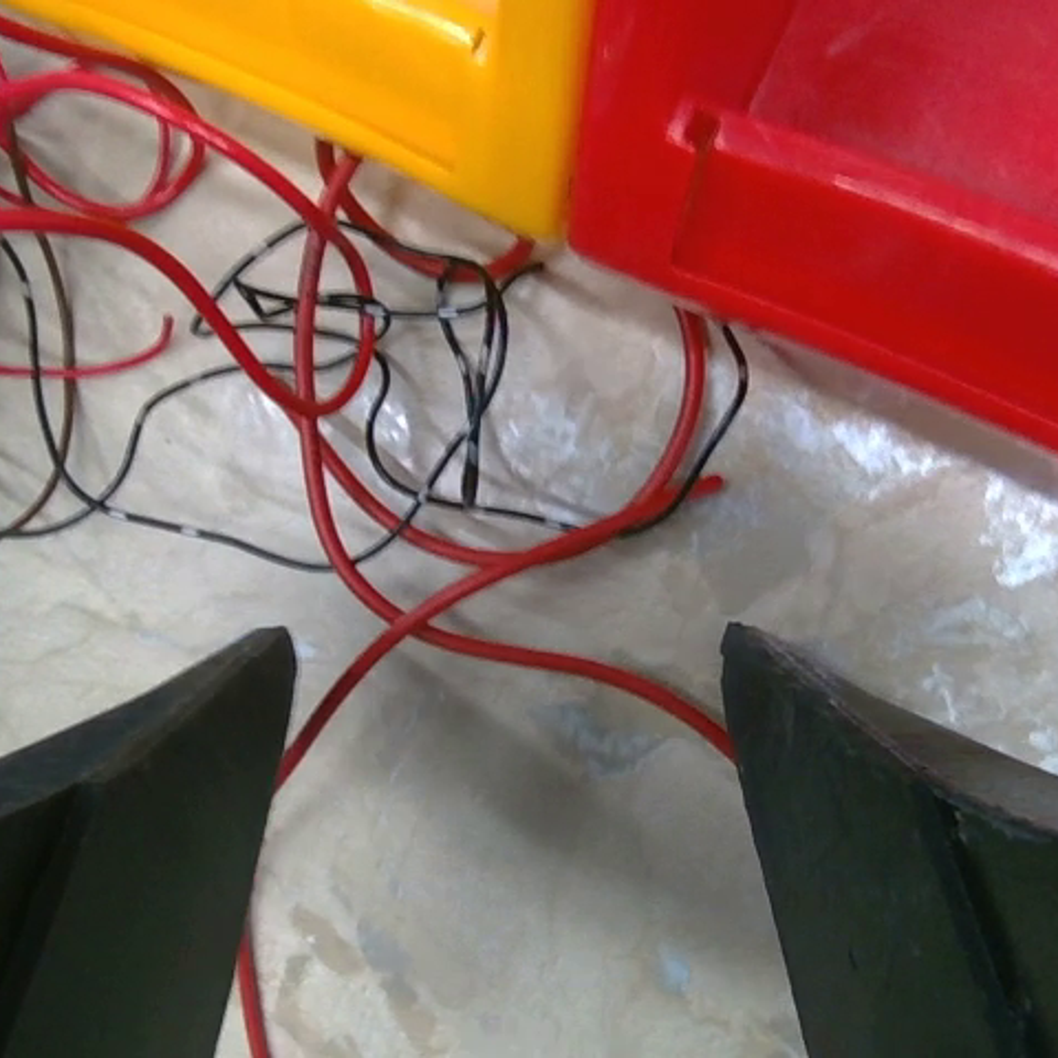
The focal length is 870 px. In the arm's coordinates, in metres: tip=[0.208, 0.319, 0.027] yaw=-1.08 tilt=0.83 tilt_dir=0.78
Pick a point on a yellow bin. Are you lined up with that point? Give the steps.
Yellow bin: pixel (448, 89)
Spot straight below the gripper: (527, 632)
Offset right in the picture ≈ 0.003 m
Offset up in the picture ≈ 0.079 m
Picture right, in the arm's axes = (cos(yaw), sin(yaw)) = (cos(-1.08), sin(-1.08)) = (0.471, -0.882)
Picture up, in the arm's axes = (-sin(yaw), cos(yaw)) = (0.882, 0.471)
Move = offset right · picture right + offset up · picture up = 0.003 · (0.471, -0.882) + 0.079 · (0.882, 0.471) = (0.071, 0.035) m
New position = tip + move = (0.208, 0.319) + (0.071, 0.035) = (0.279, 0.354) m
Distance to move = √(0.071² + 0.035²) = 0.079 m
Lined up (within 0.02 m)? 0.079 ≥ 0.02, so no
